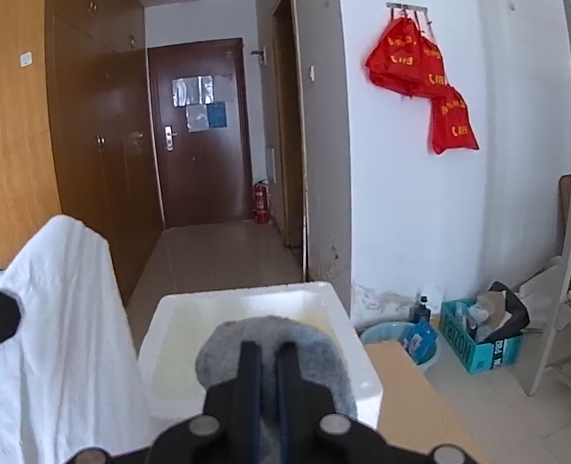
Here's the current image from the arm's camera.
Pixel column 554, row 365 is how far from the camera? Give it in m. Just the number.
1.229
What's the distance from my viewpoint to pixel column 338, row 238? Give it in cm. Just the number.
177.7
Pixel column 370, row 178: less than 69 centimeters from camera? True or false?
false
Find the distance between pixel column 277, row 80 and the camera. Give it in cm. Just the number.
270.9
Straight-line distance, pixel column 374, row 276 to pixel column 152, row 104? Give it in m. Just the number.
3.130
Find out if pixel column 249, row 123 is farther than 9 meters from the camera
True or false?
false
